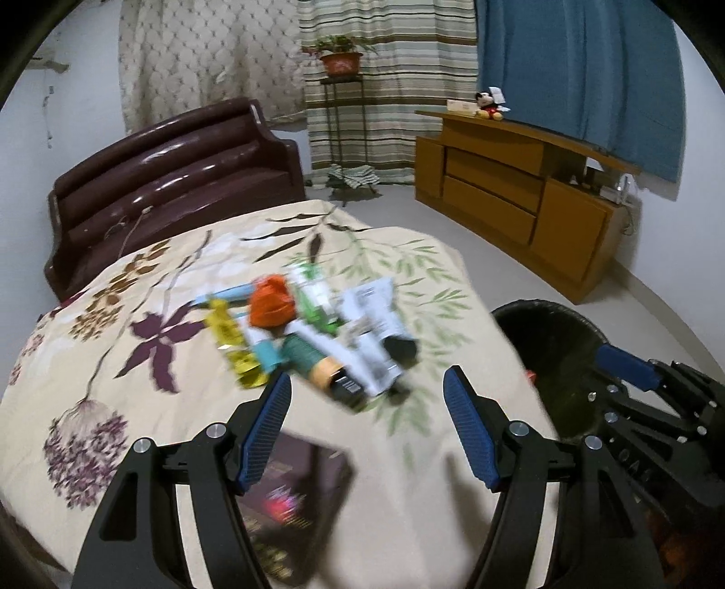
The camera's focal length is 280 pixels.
Q: The maroon sofa located at (171,181) vs the wooden cabinet located at (521,199): is the first one farther from the camera?
A: yes
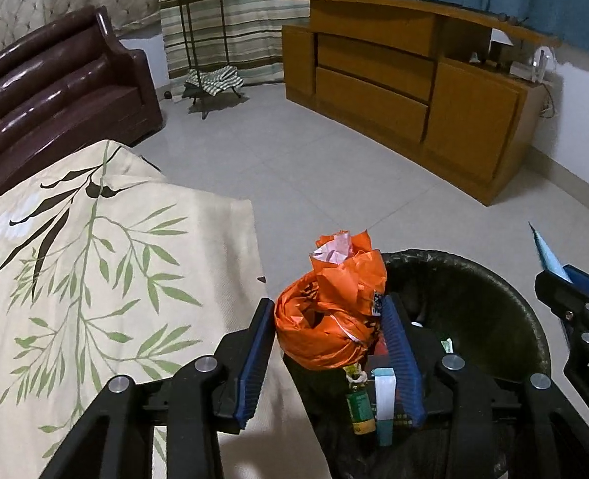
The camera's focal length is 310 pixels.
Q: The spot at (523,259) vs the wooden cabinet located at (398,95): is the first one farther from the camera?
A: no
